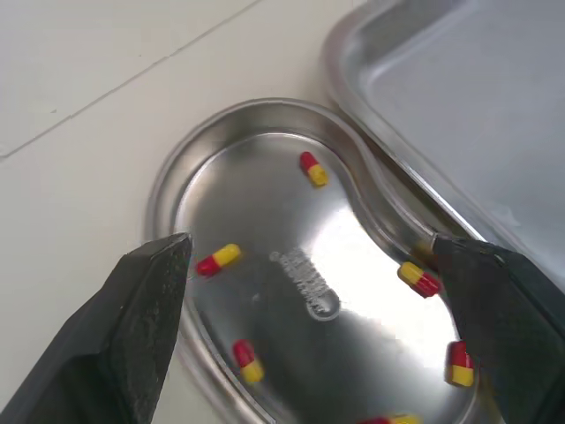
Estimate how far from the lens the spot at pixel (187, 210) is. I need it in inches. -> About 6.9 in.
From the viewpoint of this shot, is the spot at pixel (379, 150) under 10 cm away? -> Nope.
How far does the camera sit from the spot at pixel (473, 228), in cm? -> About 14.3 cm.
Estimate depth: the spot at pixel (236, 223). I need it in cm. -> About 17.4 cm.
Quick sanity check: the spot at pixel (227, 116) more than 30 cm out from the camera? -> Nope.
